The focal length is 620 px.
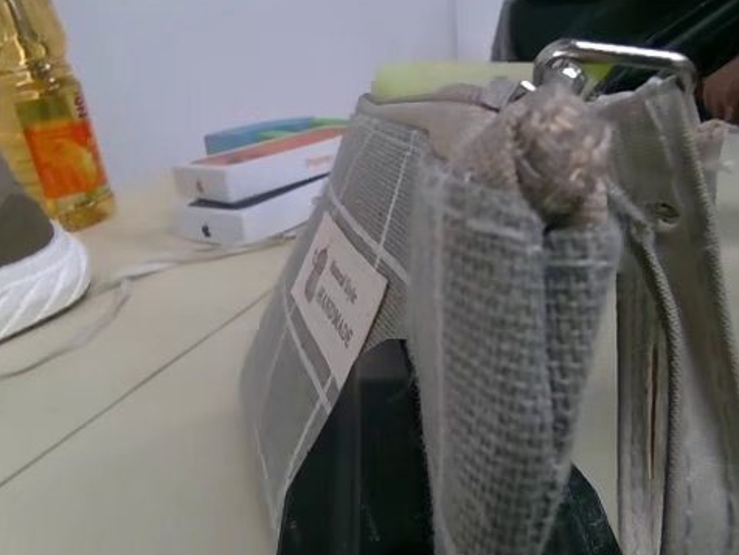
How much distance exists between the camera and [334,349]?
13.3cm

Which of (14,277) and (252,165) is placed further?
(252,165)

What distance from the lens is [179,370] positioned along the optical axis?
282 mm

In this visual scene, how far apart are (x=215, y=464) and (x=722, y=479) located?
0.17 meters

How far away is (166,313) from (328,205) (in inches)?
8.50

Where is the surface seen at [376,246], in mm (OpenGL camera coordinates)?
(1, 6, -127)

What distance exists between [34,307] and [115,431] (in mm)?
135

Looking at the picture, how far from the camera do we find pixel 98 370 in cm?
29.1

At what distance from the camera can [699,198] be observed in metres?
0.08

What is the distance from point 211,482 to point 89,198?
41.7 cm

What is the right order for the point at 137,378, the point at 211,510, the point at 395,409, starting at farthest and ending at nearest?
the point at 137,378 → the point at 211,510 → the point at 395,409

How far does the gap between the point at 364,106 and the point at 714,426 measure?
11.8 centimetres

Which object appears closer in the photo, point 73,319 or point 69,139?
point 73,319

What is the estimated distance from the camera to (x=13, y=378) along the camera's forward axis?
0.29 metres

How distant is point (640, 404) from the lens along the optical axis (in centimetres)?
9.0

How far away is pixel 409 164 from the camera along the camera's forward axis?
12.2cm

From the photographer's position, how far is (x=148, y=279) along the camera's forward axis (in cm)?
40.7

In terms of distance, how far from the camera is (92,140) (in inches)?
21.66

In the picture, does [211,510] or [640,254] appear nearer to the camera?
[640,254]

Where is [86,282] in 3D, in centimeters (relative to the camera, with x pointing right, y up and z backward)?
(-17.5, -0.3, -37.4)

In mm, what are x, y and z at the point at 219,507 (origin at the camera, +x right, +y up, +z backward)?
(-47, -73, -189)

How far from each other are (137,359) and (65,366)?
3.8 cm

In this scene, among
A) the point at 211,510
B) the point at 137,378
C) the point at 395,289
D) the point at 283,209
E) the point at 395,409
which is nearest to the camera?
the point at 395,409
